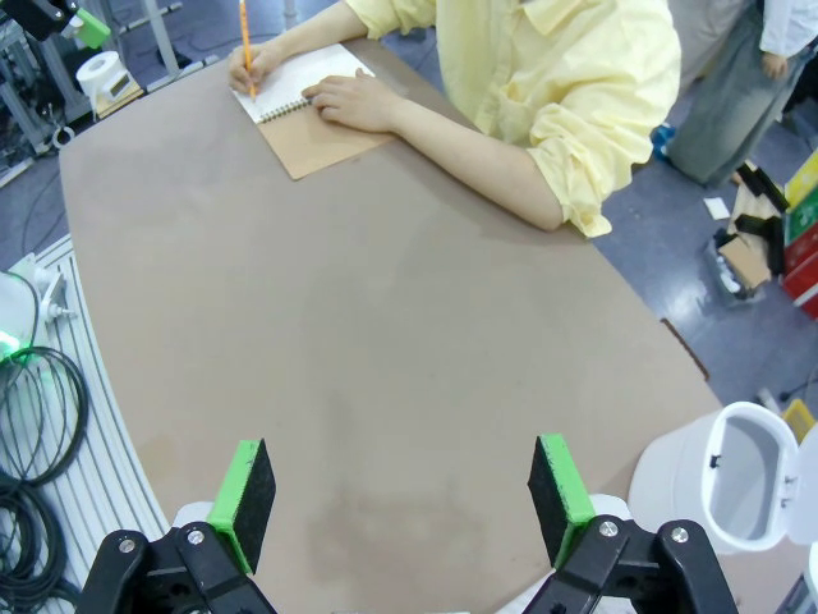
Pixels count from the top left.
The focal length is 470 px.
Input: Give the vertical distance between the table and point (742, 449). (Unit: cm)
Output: Its height is 7.3 centimetres.
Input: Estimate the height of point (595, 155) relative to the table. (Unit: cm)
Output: It's 9.3 centimetres up.
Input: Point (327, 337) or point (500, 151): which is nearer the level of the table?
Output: Point (327, 337) is lower.
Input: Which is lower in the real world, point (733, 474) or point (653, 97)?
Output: Point (733, 474) is lower.
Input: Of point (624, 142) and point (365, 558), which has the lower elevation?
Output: It's point (365, 558).
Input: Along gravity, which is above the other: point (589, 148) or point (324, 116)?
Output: It's point (589, 148).
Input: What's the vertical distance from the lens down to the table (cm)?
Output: The camera is at 46.1 centimetres.
